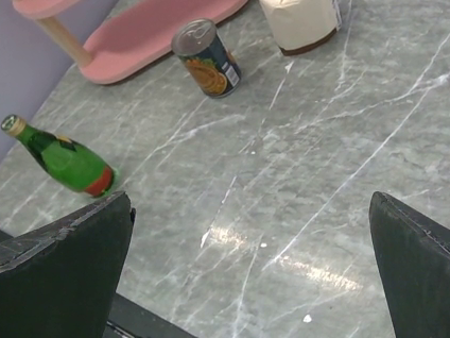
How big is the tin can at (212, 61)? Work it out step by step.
Physical span ~ 12.3 cm
Edges: (185, 25), (233, 89)
Span in pixels = sqrt((233 - 185)**2 + (89 - 25)**2) = 80 px
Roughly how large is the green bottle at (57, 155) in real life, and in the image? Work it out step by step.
Physical span ~ 18.4 cm
Edges: (2, 121), (110, 188)
Span in pixels = sqrt((110 - 2)**2 + (188 - 121)**2) = 127 px
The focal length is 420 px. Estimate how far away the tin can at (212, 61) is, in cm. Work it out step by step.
Distance from the camera = focal length * physical span / span in pixels = 420 * 12.3 / 80 = 64.6 cm
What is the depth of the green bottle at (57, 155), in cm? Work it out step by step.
Distance from the camera = focal length * physical span / span in pixels = 420 * 18.4 / 127 = 60.9 cm
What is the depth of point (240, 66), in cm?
71.7
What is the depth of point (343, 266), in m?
0.491
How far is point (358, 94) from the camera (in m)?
0.607
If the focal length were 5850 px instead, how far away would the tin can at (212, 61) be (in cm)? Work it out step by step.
Distance from the camera = focal length * physical span / span in pixels = 5850 * 12.3 / 80 = 899.4 cm
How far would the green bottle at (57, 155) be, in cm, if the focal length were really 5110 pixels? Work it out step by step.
Distance from the camera = focal length * physical span / span in pixels = 5110 * 18.4 / 127 = 740.3 cm
